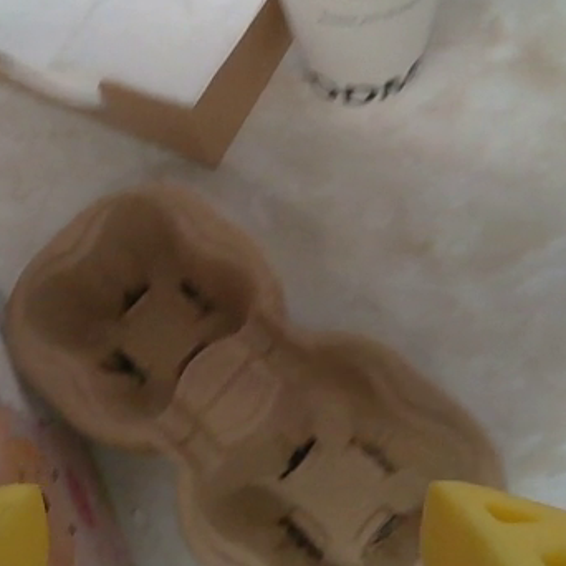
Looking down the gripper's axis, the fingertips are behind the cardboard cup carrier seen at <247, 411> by 13.1 centimeters.
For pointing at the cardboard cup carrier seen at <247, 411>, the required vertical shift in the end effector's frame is down.
